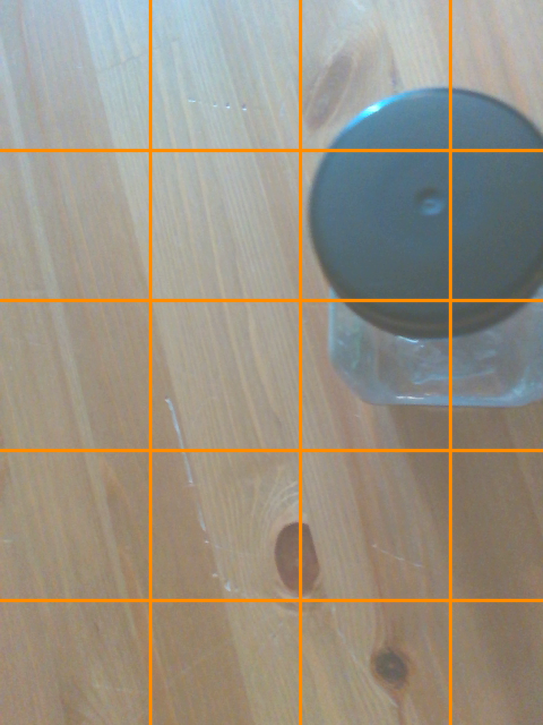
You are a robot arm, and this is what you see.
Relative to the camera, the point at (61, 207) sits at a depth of 34.9 cm.
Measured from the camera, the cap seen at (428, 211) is 11.4 cm away.
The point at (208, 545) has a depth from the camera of 31.8 cm.
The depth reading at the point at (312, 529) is 30.7 cm.
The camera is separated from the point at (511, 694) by 28.3 cm.
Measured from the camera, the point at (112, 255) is 34.0 cm away.
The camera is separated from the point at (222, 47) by 33.4 cm.
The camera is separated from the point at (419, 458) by 29.8 cm.
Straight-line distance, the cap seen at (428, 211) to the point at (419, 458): 19.8 cm.
